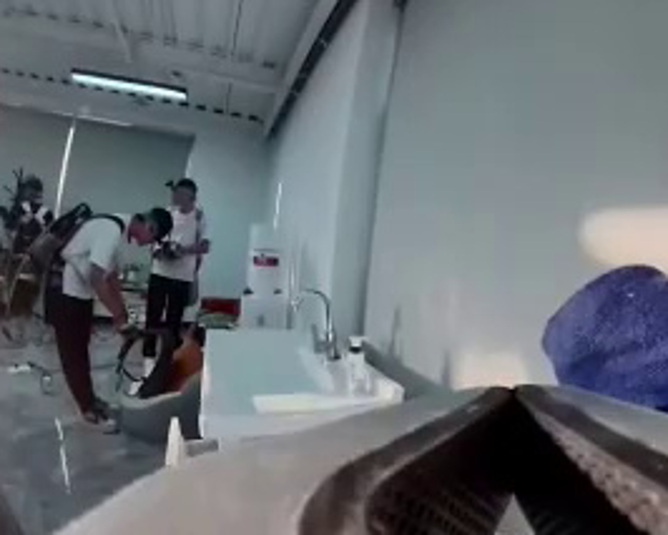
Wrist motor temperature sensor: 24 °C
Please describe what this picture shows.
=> The picture shows an indoor room with a white counter and a metal faucet, people in the background including one in a white shirt bending forward, and a blue textured object at the right beside the dark gripper.
Compare the depth of the spot at <616, 101> and the spot at <654, 109>. Which is farther?
=> the spot at <616, 101>
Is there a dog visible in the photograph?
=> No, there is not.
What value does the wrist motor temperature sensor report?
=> 24 °C
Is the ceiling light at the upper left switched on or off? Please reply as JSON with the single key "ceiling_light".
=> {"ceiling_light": "on"}
